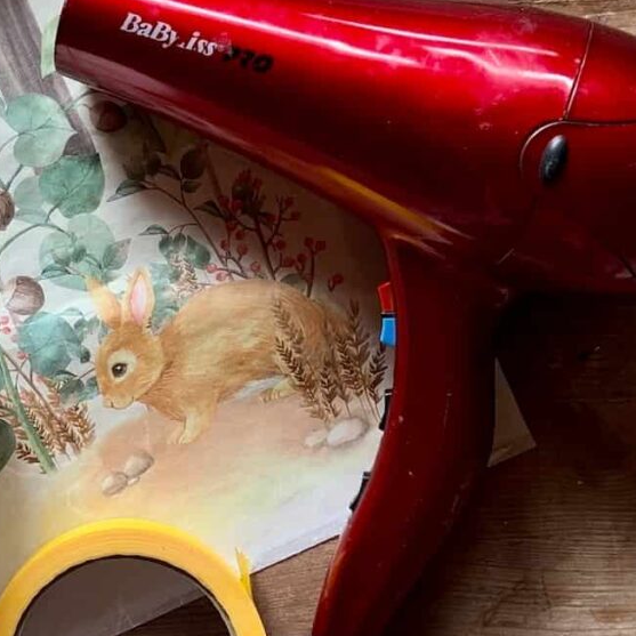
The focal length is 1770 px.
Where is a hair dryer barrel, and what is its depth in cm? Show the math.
Position in the image: (336, 85)
Endpoints: (65, 9), (556, 118)
Apparent size = sqrt((556 - 65)^2 + (118 - 9)^2) = 503 px
Real size ≈ 15.9 cm
Depth = focal length * real size / apparent size = 1770 * 15.9 / 503 = 56.0 cm
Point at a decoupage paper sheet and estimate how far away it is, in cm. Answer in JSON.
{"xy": [94, 177], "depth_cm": 61.2}
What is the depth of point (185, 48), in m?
0.564
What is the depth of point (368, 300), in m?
0.610
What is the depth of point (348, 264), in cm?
61.1
